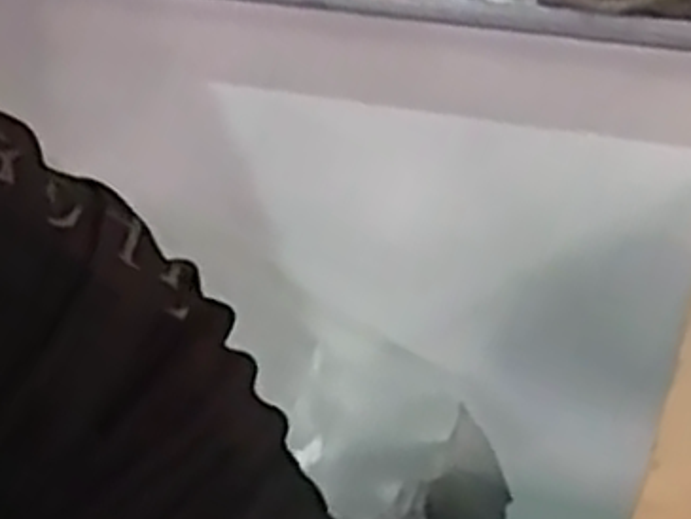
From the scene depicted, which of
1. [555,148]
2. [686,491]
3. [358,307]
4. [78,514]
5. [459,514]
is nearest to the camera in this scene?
[78,514]

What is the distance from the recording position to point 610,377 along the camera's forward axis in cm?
86.0

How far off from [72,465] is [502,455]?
0.660 meters

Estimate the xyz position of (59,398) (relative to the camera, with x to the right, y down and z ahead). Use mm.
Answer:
(-68, 33, 306)

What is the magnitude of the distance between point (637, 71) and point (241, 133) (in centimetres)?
26.4

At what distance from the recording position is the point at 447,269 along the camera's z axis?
871mm

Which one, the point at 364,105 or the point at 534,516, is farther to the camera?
the point at 534,516

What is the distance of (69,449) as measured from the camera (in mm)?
306

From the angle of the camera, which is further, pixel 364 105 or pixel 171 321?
pixel 364 105

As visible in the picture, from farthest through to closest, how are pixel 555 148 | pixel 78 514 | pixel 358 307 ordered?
pixel 358 307 > pixel 555 148 > pixel 78 514

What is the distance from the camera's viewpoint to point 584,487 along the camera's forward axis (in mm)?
902

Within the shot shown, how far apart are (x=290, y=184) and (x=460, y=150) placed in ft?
0.394

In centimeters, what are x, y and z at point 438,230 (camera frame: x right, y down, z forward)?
(6.1, -1.9, 86.0)

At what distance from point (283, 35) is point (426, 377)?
10.64 inches

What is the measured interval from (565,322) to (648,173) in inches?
5.09

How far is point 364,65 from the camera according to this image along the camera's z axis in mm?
782

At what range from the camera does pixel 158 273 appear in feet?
1.080

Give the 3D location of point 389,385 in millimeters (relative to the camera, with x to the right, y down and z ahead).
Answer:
(30, 89, 916)

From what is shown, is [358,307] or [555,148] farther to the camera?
[358,307]

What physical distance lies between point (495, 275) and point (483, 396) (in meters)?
0.091

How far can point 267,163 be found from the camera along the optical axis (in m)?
0.858

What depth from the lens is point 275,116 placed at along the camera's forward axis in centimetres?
83.6

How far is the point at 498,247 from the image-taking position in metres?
0.852
